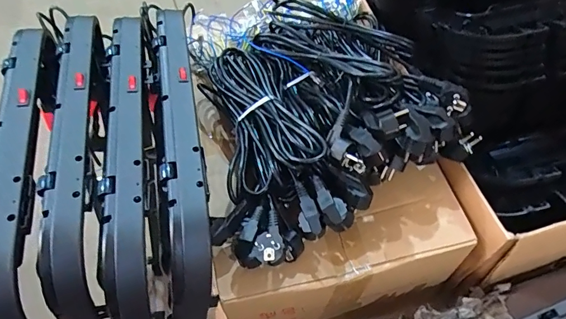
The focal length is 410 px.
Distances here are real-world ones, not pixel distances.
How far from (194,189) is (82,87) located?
0.227m

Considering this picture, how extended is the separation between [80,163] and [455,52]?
519 millimetres

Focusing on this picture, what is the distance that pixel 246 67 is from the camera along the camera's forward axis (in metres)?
0.664

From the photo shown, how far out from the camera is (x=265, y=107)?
0.582 metres

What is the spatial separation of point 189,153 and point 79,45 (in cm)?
26.6

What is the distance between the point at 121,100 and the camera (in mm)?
532

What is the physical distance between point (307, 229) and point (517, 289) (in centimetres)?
30.6

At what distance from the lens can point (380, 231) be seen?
54.5cm

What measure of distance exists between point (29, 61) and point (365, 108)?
483mm

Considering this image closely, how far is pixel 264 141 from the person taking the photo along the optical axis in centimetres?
56.8

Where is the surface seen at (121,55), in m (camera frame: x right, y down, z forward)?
(-0.227, -0.146, 0.577)

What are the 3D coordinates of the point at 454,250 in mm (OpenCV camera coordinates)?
(219, 116, 524)

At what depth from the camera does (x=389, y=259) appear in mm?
521

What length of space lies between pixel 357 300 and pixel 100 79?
23.49 inches

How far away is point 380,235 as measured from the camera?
54.3 centimetres

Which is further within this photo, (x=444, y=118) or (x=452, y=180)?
(x=452, y=180)

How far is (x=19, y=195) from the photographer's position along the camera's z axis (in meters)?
0.462

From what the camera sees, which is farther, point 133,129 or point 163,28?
point 163,28

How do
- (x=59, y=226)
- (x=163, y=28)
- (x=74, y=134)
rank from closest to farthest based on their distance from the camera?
(x=59, y=226) < (x=74, y=134) < (x=163, y=28)

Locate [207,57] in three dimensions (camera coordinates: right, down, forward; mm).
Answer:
(-132, -176, 715)

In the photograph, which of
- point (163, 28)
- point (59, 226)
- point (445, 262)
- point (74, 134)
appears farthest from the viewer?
point (163, 28)

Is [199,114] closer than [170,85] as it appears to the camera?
No

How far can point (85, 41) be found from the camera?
0.594 metres
